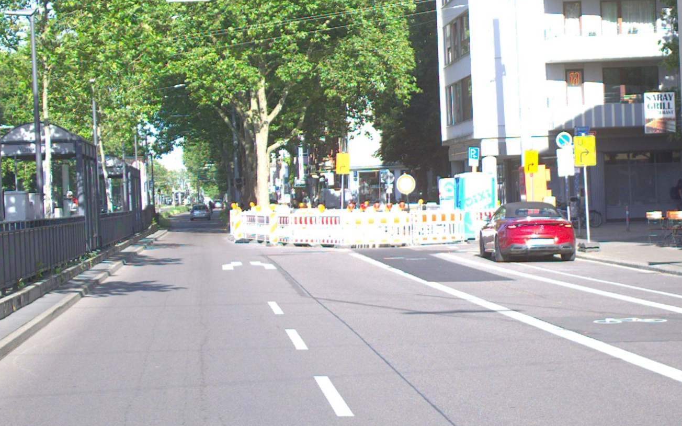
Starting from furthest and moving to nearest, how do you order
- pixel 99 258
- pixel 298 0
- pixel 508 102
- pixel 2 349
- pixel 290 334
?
pixel 298 0 → pixel 508 102 → pixel 99 258 → pixel 290 334 → pixel 2 349

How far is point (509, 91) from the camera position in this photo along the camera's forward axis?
241ft

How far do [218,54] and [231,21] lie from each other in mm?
1600

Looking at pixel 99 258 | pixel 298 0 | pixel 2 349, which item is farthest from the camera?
pixel 298 0

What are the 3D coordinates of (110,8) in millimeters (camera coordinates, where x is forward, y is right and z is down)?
(34483, -4434, -3899)

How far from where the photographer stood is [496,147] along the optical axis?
73.8 meters

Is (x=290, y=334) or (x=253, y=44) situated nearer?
(x=290, y=334)

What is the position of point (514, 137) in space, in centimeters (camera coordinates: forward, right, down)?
(7343, 713, -309)

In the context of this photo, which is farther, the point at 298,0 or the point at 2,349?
the point at 298,0

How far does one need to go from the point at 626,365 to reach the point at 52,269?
43.1 feet

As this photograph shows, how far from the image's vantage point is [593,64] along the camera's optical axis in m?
73.6

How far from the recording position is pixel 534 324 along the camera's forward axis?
2254 cm

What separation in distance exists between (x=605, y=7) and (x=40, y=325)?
55.2 m

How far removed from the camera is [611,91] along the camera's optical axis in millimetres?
73672

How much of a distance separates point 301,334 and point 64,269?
9895 millimetres

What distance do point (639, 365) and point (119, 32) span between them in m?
18.8

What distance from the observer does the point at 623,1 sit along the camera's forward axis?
73569 mm

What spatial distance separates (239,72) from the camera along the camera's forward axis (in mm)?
79843

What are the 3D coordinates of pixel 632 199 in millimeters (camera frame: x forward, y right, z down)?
(76026, 12410, -575)

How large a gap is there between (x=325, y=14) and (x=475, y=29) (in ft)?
22.0

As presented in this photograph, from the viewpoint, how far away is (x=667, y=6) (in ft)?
243

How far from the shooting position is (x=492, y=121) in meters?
73.3

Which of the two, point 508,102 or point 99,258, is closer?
point 99,258
